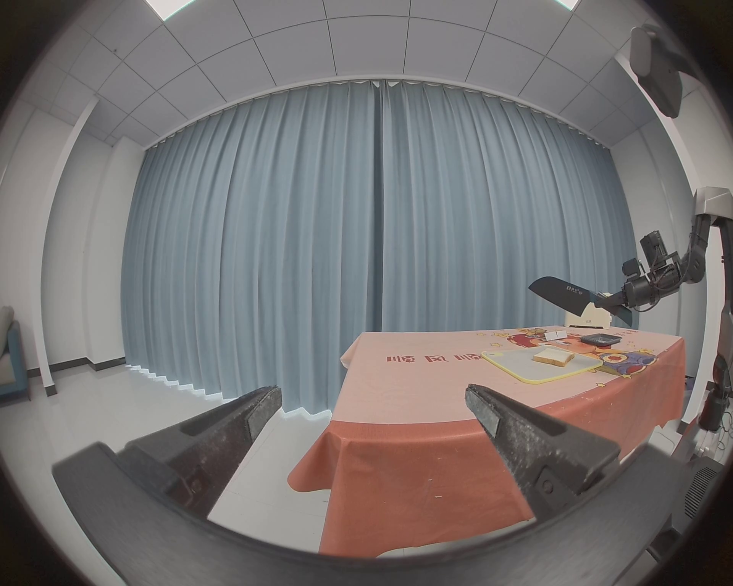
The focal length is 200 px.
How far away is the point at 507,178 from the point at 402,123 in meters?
0.938

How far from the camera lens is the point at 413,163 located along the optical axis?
48.92 inches

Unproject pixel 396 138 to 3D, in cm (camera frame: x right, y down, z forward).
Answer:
(23.2, -117.3, 126.9)

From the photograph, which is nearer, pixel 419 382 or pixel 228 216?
pixel 419 382

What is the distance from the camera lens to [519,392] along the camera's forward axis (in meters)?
0.245

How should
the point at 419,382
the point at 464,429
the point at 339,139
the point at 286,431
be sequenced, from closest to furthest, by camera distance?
1. the point at 464,429
2. the point at 419,382
3. the point at 286,431
4. the point at 339,139

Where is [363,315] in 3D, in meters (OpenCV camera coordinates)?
(-0.017, 0.145, 1.236)

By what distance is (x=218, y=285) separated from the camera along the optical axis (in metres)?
1.315

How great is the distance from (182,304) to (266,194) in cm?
119.8

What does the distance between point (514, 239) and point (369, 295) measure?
1150 millimetres

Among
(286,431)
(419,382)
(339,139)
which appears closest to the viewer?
(419,382)

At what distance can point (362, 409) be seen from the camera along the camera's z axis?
0.244 m

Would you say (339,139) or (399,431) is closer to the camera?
(399,431)

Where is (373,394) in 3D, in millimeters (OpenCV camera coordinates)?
(12, 159, 287)

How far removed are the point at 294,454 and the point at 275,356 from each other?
68.4 centimetres

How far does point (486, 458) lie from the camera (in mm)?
167

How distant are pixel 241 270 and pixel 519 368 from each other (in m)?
1.609

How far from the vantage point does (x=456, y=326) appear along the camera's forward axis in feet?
4.135

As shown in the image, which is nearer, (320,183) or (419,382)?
(419,382)

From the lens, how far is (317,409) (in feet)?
4.320

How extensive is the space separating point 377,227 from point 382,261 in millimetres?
234

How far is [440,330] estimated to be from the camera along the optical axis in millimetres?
1252

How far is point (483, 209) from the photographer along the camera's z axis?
1.244m
